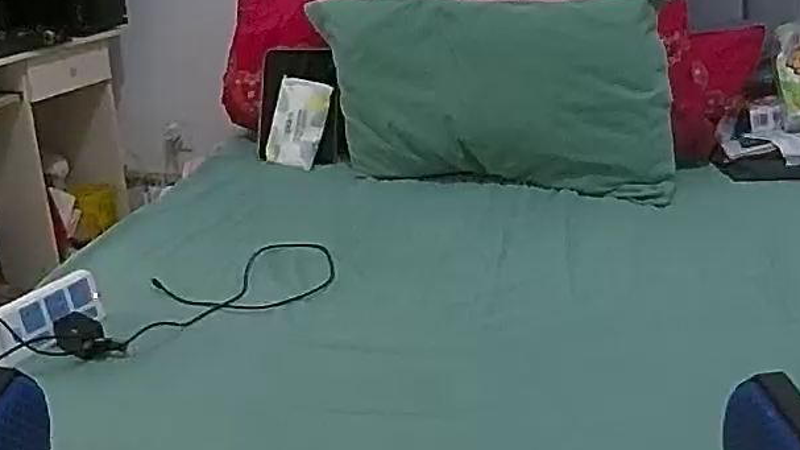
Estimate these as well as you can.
Query: Is the green pillow @ 550,94 wider than 50 centimeters across?
Result: no
Query: To sit in the horizontal centre of the image, should the green pillow @ 550,94 move right or left?
Result: left
